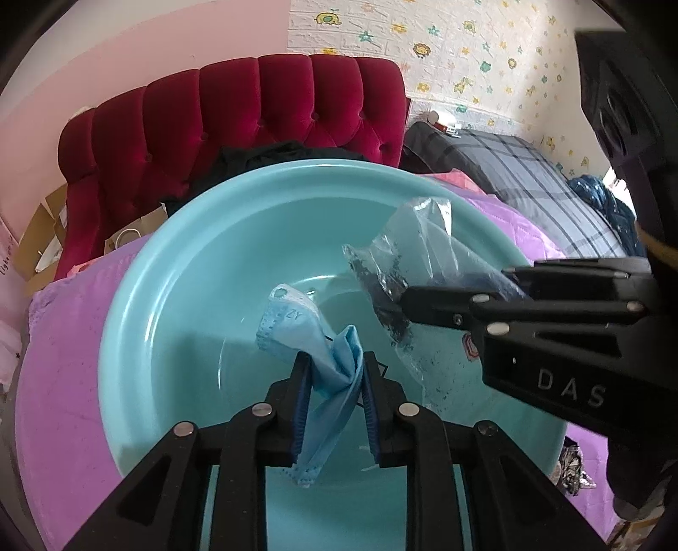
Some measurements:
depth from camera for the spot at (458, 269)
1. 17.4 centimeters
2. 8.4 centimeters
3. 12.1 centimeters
3. 12.1 centimeters
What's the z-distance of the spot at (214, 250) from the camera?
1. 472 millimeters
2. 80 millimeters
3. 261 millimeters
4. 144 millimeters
4. 144 millimeters
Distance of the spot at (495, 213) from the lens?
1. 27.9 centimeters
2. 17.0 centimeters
1. 27.9 centimeters
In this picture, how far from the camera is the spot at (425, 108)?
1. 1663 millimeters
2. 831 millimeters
2. 831 millimeters
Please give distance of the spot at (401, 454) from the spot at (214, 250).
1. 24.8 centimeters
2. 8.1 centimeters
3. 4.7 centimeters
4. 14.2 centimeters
4. 14.2 centimeters
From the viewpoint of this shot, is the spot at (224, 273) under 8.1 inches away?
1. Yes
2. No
1. Yes
